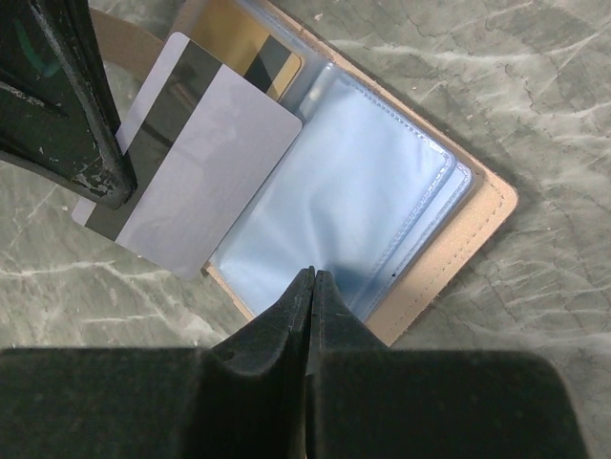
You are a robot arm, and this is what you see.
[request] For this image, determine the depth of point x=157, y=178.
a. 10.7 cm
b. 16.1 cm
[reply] b.
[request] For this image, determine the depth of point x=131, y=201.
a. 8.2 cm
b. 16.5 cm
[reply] b.
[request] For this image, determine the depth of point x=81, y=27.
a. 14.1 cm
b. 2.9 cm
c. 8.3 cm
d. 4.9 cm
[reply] a.
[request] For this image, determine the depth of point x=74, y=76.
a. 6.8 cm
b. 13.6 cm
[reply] b.
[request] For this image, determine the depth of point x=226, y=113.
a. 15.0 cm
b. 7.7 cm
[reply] a.
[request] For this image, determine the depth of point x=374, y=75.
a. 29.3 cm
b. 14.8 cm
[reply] b.
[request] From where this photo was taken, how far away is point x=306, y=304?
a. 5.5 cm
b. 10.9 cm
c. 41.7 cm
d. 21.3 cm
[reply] b.
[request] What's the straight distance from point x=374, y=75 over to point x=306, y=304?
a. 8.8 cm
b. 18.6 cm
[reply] a.
